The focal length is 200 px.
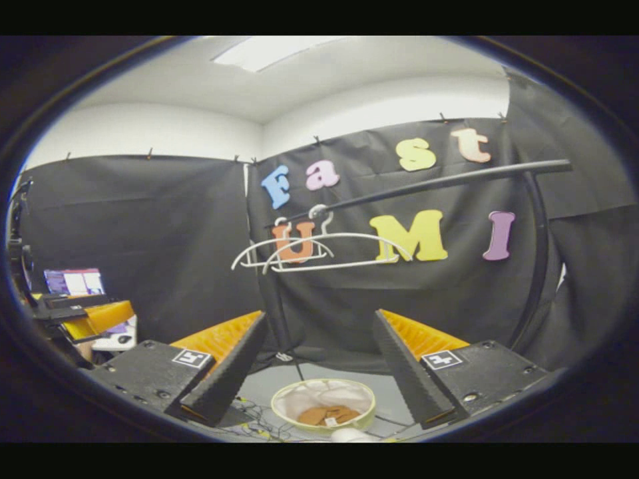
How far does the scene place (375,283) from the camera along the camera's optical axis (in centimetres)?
99.2

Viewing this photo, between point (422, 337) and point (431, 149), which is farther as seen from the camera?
point (431, 149)

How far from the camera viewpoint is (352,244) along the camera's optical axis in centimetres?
104.3

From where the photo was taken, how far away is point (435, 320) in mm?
787

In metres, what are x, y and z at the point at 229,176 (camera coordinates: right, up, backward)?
(-0.572, 0.468, -1.132)

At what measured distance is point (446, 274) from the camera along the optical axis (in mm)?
759

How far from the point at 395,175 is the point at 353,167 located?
8.72 inches

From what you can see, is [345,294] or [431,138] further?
[345,294]

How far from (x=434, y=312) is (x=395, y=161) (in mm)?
850

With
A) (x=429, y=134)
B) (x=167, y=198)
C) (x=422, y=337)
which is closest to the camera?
(x=422, y=337)

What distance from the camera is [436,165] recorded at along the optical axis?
0.744 metres

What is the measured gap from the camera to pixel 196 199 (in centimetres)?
109.0

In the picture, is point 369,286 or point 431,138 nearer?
point 431,138

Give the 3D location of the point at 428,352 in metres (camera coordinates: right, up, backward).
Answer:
(0.058, -0.065, -0.076)

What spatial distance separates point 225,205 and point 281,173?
407 millimetres

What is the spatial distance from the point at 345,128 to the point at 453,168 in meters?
0.658

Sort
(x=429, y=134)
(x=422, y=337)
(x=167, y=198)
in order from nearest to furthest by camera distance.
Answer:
(x=422, y=337) < (x=429, y=134) < (x=167, y=198)

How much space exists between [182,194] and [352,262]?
1193mm

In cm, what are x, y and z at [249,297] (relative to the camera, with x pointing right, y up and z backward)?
(-45.7, -42.0, -120.0)

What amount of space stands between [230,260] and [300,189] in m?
0.643

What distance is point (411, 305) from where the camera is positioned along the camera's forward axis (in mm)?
870

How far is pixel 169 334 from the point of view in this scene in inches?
33.67

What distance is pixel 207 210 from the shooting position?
3.650ft
